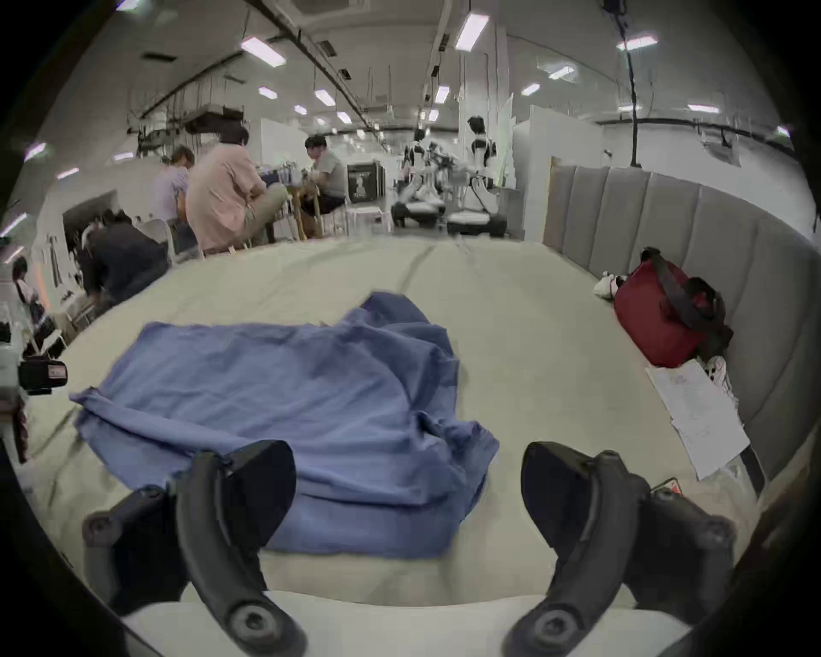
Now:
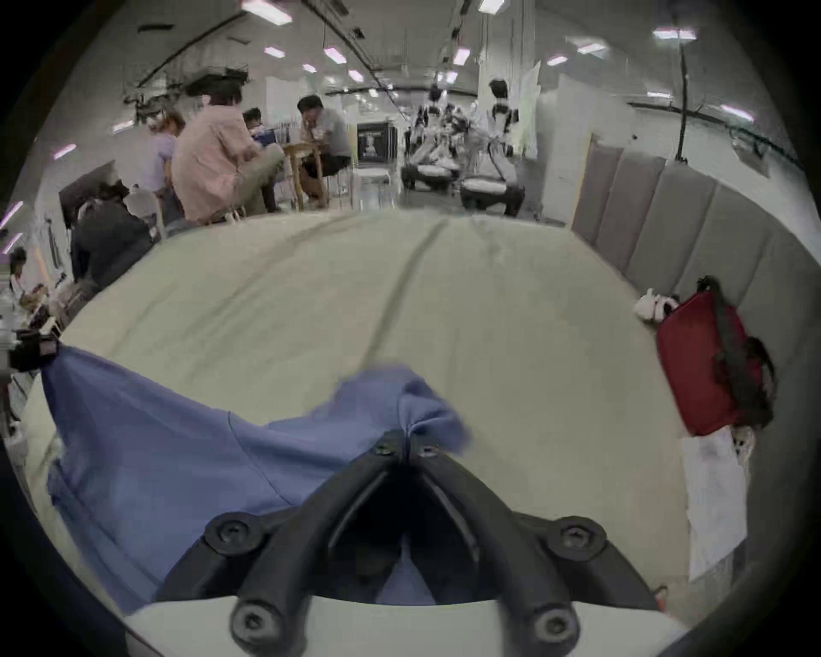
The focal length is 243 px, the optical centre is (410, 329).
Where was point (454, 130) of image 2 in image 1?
[438, 167]
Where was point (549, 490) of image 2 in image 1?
[528, 390]
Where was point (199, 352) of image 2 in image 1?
[247, 329]
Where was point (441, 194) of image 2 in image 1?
[429, 229]
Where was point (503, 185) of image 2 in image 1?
[486, 216]
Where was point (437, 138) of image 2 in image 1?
[423, 176]
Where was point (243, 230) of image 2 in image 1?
[263, 254]
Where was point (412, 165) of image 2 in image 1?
[401, 203]
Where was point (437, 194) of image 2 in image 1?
[425, 229]
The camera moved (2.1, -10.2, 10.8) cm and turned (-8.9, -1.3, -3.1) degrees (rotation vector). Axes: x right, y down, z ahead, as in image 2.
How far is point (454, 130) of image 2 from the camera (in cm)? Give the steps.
Same point in image 1: (438, 167)
Lens distortion: too large to triangulate
Estimated depth ≈ 234.3 cm
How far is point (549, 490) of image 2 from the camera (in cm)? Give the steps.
Same point in image 1: (528, 390)
Lens distortion: too large to triangulate
Estimated depth ≈ 16.0 cm
